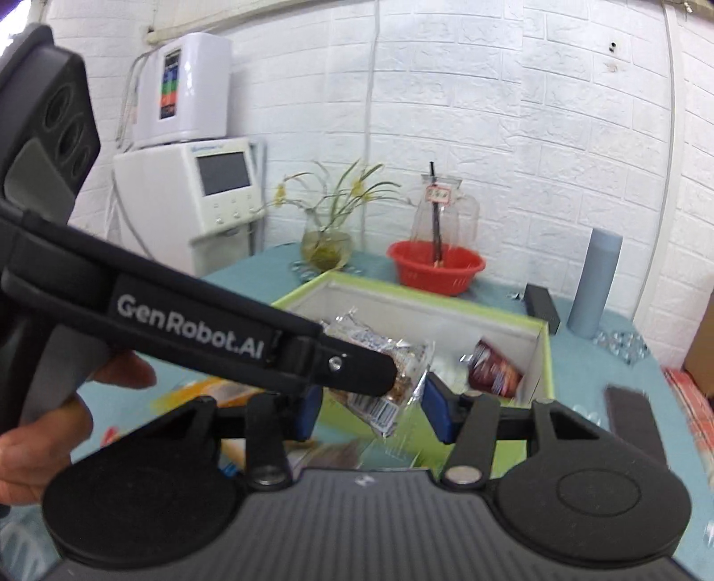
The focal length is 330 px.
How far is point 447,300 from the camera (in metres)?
0.381

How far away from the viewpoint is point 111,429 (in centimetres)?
23.6

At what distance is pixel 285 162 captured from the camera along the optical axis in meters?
0.794

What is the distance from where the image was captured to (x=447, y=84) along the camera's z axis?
57.8cm

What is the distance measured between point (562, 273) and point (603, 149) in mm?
283

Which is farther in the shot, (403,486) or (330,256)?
(330,256)

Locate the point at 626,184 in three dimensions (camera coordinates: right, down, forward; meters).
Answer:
(0.527, -0.227, 0.498)

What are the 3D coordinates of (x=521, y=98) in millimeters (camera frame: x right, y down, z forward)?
(307, -397, 530)

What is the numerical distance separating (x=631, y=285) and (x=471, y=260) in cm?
38.0

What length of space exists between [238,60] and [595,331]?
43.25 inches

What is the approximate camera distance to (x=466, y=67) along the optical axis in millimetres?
547

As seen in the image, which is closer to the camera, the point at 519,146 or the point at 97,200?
the point at 519,146

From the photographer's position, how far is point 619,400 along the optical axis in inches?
12.83

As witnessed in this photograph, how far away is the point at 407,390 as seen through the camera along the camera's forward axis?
5.30 inches

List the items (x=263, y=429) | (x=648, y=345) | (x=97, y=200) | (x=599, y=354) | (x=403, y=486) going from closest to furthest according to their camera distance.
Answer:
(x=403, y=486), (x=263, y=429), (x=599, y=354), (x=648, y=345), (x=97, y=200)

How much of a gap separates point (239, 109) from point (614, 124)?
0.938 m

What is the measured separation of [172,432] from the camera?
6.9 centimetres

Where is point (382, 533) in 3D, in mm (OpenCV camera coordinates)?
(2, 35, 40)

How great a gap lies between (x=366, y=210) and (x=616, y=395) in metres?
0.633

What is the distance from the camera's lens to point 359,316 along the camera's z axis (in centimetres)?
43.3

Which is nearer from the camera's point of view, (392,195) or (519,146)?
(519,146)

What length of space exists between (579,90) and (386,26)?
43.9 cm

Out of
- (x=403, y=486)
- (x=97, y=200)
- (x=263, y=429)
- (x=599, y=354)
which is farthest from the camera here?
(x=97, y=200)
